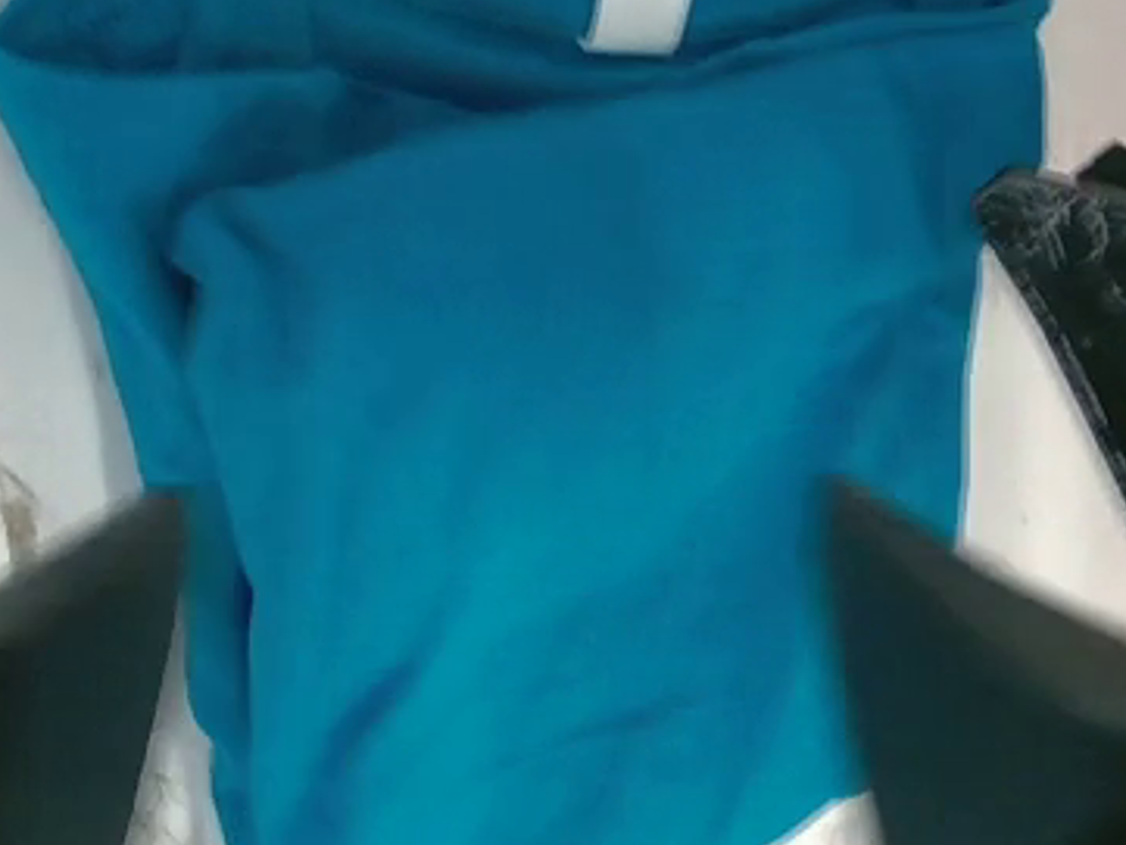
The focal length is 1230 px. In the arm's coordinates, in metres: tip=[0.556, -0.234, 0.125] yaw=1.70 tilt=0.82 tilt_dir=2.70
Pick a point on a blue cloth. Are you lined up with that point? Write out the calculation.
Blue cloth: at (506, 332)
Going straight down, the gripper lands at: (316, 399)
Gap right in the image ≈ 0.038 m
Gap up in the image ≈ 0.007 m
Image right, in the arm's axes = (cos(yaw), sin(yaw)) = (cos(1.70), sin(1.70)) = (-0.129, 0.992)
Image up, in the arm's axes = (-sin(yaw), cos(yaw)) = (-0.992, -0.129)
Move = gap right · image right + gap up · image up = 0.038 · (-0.129, 0.992) + 0.007 · (-0.992, -0.129) = (-0.012, 0.037) m
Goal = tip + move = (0.556, -0.234) + (-0.012, 0.037) = (0.544, -0.197) m
Distance to move = √((-0.012)² + 0.037²) = 0.039 m
Lined up (within 0.02 m)? 0.039 ≥ 0.02, so no
